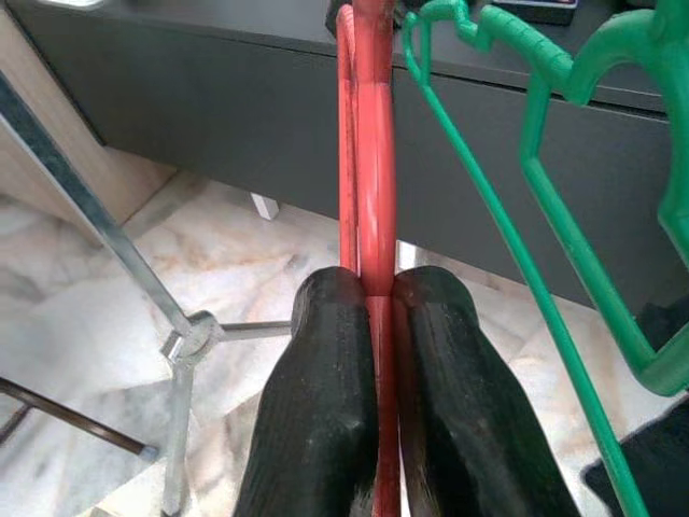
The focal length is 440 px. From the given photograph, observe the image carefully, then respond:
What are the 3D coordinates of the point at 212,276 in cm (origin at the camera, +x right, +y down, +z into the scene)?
(-31.6, 4.3, 100.9)

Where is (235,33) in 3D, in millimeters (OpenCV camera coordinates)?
(-147, -287, 561)

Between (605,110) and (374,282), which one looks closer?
(374,282)

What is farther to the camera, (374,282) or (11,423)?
(11,423)

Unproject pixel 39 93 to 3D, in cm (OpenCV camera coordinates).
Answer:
(-62.4, -33.0, 87.6)

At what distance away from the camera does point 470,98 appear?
18.33 inches

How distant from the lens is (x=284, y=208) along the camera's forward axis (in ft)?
3.616

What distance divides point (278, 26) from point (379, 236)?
53.7 centimetres

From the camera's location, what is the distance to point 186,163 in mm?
887

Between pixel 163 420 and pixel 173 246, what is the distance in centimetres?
42.7

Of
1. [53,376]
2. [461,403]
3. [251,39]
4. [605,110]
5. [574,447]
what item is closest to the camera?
[461,403]

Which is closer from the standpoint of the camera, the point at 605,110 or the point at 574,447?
the point at 605,110

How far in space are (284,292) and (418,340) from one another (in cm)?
90.1

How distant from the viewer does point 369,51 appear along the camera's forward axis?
0.313ft

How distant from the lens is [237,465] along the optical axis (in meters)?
0.763

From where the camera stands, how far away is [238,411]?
2.686 feet

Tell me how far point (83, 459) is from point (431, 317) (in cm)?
95.9

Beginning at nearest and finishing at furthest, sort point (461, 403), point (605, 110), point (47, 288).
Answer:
1. point (461, 403)
2. point (605, 110)
3. point (47, 288)

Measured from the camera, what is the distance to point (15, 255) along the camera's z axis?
3.682 ft

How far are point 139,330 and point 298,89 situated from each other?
2.143 ft

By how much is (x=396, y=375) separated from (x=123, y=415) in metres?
0.919

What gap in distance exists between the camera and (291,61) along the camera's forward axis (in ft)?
1.805

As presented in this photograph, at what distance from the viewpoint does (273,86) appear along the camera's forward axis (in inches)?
23.54
